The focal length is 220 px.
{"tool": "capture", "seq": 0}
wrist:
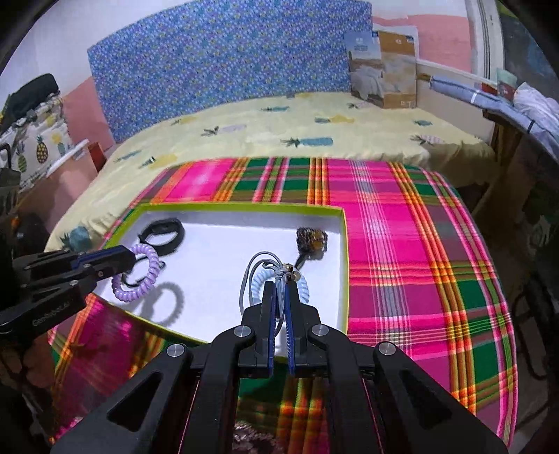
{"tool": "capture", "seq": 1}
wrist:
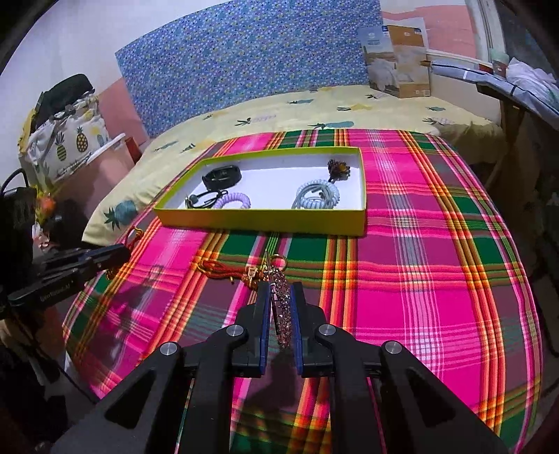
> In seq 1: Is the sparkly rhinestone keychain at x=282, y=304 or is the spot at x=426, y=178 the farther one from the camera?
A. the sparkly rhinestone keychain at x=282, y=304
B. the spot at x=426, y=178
B
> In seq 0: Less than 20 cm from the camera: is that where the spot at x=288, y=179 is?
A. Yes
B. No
B
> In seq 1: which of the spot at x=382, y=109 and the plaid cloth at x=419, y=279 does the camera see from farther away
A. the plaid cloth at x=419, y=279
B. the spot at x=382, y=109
B
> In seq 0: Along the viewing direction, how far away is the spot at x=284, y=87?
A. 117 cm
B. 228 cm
A
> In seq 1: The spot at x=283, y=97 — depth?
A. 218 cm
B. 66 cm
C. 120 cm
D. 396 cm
C
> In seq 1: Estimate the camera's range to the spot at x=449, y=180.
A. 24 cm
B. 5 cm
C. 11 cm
A
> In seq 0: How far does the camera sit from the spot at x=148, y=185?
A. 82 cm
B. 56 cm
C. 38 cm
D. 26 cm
C
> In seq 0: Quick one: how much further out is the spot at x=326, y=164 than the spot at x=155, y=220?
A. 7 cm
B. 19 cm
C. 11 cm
A
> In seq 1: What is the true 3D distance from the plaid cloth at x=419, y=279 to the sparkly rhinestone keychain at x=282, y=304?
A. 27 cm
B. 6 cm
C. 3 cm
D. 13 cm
D
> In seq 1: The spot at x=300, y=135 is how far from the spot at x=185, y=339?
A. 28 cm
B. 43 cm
B
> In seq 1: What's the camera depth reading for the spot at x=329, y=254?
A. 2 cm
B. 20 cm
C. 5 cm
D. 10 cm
B
